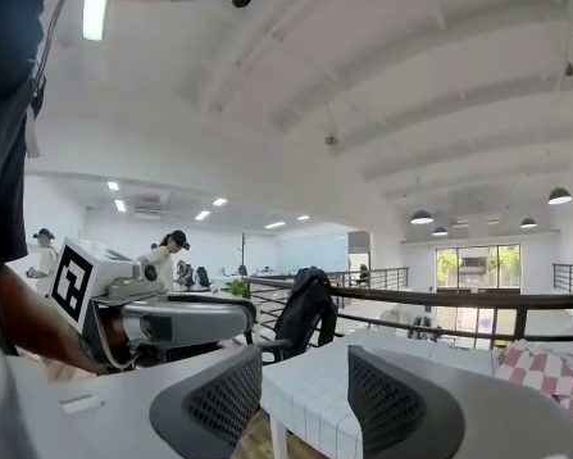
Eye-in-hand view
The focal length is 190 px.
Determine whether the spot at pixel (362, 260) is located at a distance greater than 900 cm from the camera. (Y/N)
N
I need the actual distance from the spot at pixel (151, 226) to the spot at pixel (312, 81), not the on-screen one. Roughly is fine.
~628 cm
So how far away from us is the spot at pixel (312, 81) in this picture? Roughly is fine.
~225 cm
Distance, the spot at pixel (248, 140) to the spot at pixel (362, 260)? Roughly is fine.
~467 cm
